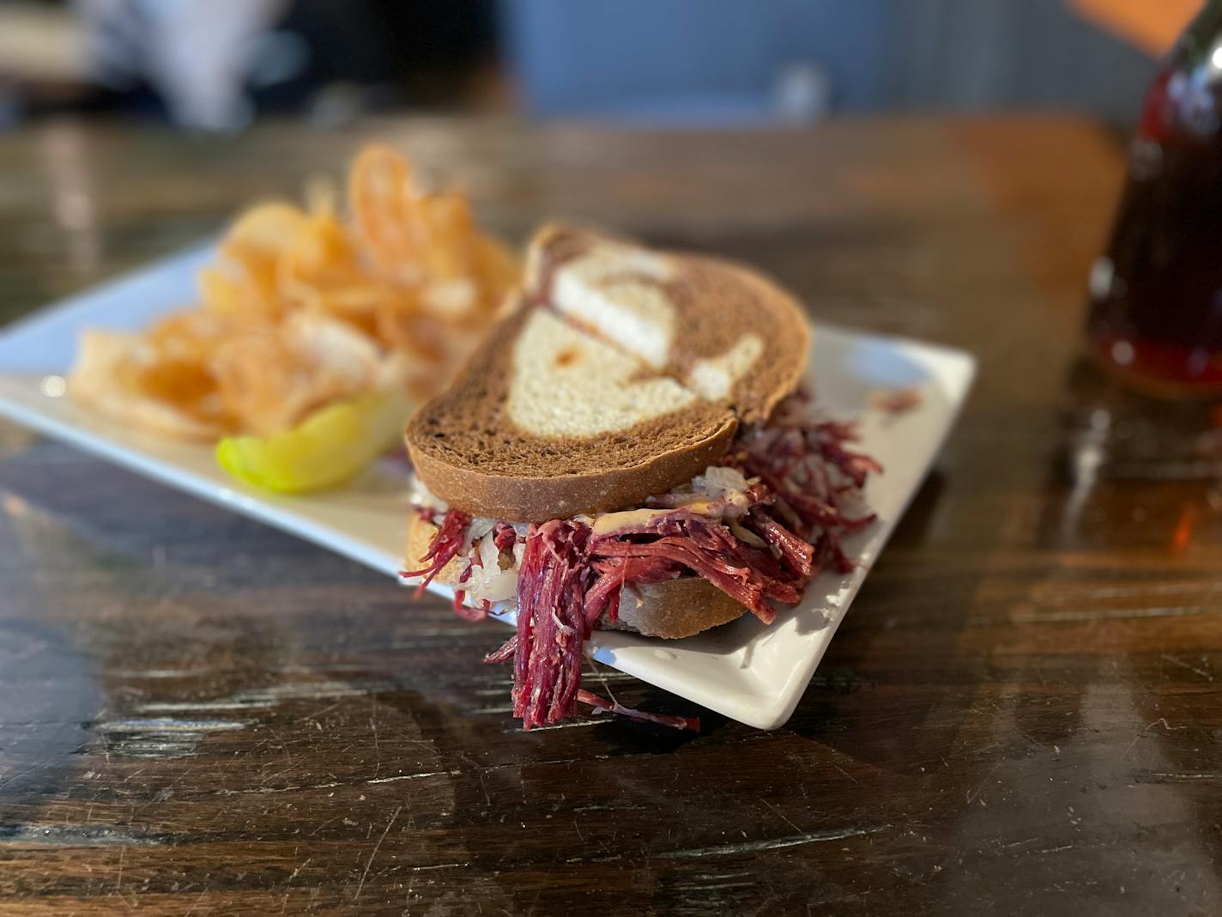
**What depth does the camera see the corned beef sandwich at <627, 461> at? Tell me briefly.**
The distance between the lens and the corned beef sandwich at <627, 461> is 342 mm.

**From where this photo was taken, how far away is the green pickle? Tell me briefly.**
The estimated depth of the green pickle from the camera is 387 mm.

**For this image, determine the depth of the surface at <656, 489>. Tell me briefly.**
In camera coordinates, the surface at <656, 489> has a depth of 342 mm.

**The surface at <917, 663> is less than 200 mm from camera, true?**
No.

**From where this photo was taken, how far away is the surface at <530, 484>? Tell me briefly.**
The surface at <530, 484> is at a depth of 331 mm.

